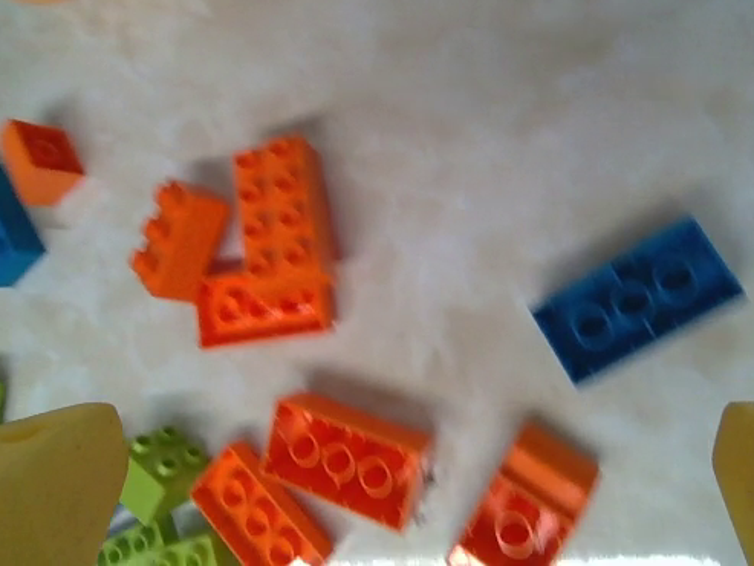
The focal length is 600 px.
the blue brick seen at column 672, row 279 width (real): 3.0 centimetres
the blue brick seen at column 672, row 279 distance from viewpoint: 20.3 centimetres
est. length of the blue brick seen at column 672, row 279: 6.4 centimetres
